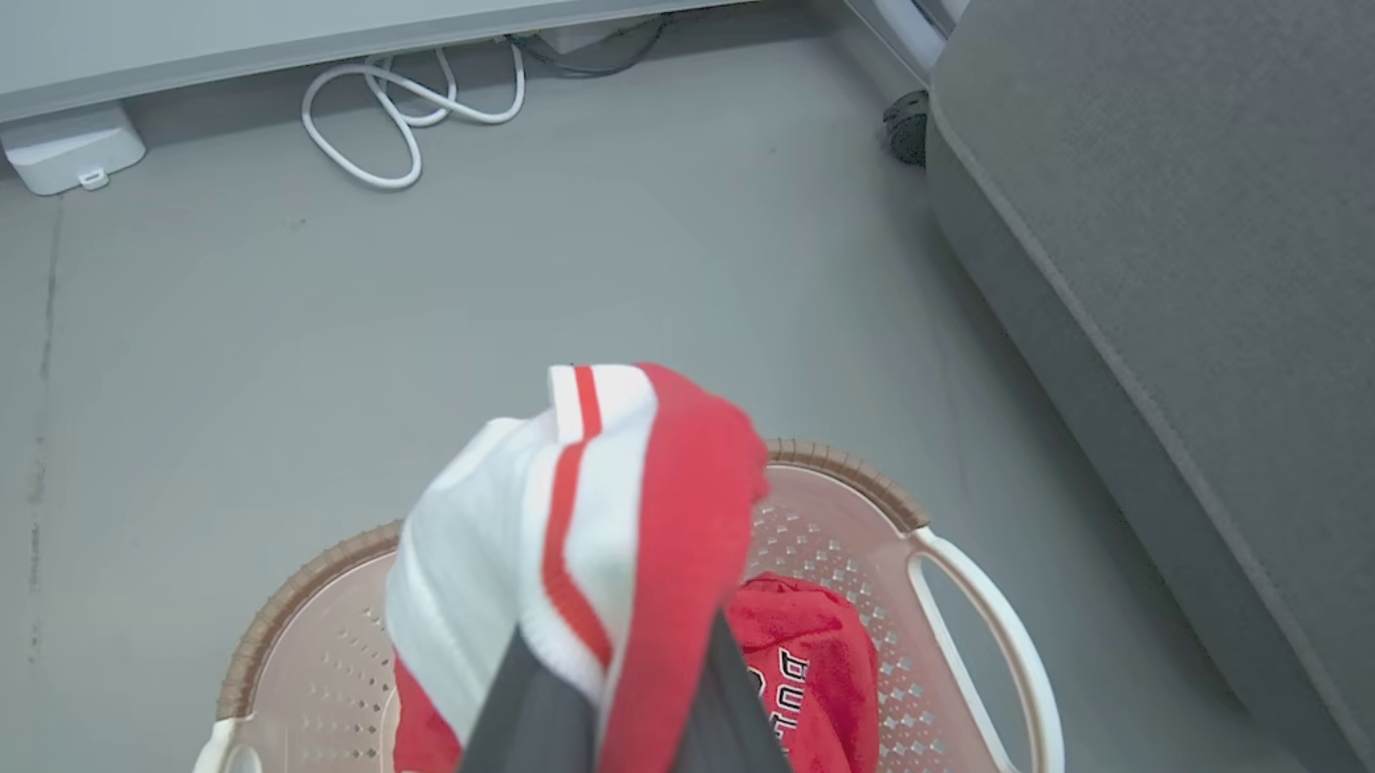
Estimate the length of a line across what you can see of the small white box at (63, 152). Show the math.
True size ≈ 9.3 cm
Opposite edges: (10, 163), (139, 138)
Apparent size = √((139 - 10)² + (163 - 138)²) = 131 px
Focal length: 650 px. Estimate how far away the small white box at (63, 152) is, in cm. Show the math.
Distance from the camera = focal length · true size / apparent size = 650 · 9.3 / 131 = 46.1 cm
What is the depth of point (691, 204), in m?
0.554
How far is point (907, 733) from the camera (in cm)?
30.3
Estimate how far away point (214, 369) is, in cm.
44.7
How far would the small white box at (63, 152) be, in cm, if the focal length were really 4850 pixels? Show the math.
Distance from the camera = focal length · true size / apparent size = 4850 · 9.3 / 131 = 344.3 cm
